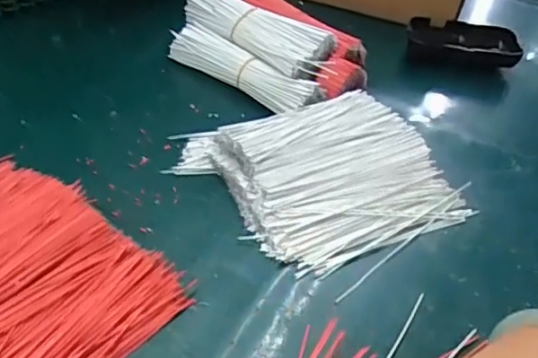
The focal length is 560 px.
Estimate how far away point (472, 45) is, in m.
0.547
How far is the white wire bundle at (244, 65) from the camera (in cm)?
49.9
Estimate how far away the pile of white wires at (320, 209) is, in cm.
41.7
